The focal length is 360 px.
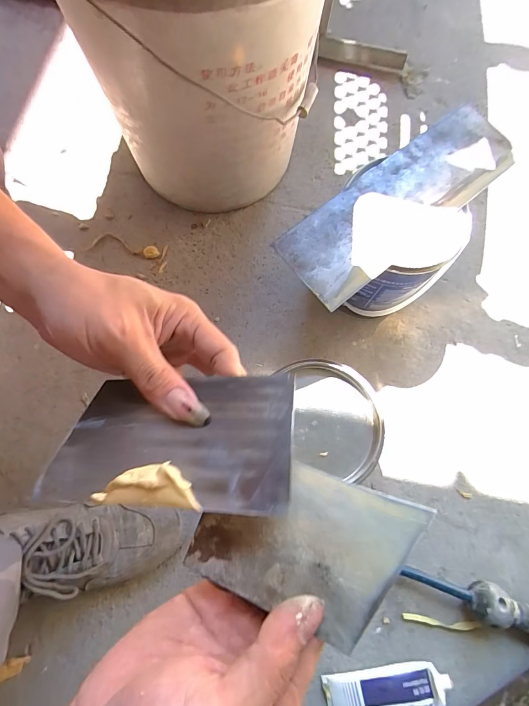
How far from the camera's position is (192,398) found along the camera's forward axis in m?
0.205

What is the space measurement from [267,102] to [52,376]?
44.7cm

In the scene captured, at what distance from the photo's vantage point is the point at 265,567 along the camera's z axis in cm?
19.0

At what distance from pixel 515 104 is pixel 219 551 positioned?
0.929m

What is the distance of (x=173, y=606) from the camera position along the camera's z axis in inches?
8.05

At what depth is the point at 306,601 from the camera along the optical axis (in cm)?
16.7

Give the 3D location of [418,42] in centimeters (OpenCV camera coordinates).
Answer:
(30.4, -61.2, 71.2)

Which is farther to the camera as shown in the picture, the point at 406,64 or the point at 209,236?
the point at 406,64

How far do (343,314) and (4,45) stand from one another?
2.453ft

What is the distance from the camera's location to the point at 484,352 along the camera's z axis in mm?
538

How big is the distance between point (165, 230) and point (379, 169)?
322 millimetres

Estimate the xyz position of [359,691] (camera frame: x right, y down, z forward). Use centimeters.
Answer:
(10.9, 39.0, 41.6)

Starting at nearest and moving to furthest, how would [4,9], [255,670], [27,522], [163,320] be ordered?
[255,670] → [163,320] → [27,522] → [4,9]

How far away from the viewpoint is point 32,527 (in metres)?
0.382

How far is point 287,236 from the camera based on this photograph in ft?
1.303

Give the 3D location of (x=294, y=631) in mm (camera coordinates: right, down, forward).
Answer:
(13, 122, 159)

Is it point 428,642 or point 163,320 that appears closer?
point 163,320

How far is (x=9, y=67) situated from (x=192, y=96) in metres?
0.530

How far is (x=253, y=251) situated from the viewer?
1.850 ft

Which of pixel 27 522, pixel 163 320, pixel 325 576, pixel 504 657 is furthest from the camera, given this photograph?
pixel 504 657

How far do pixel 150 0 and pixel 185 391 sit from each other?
319 millimetres

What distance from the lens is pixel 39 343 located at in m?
0.537

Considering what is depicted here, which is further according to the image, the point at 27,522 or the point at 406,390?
the point at 406,390
